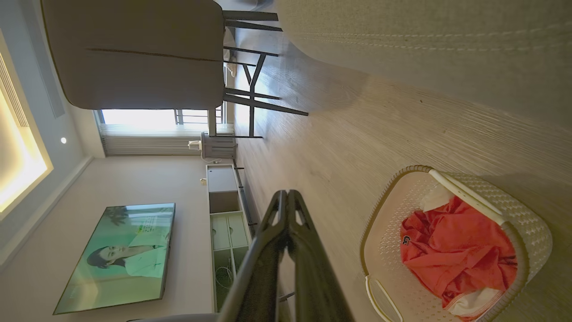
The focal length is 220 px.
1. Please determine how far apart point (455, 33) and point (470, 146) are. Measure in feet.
Looks like 1.2 feet.
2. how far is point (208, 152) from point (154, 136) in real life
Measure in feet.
Close to 3.1 feet.
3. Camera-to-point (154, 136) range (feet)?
Estimated at 11.8 feet.
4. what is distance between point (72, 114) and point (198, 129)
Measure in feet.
Approximately 5.9 feet.
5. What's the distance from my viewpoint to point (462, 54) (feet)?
That's 0.5 feet.
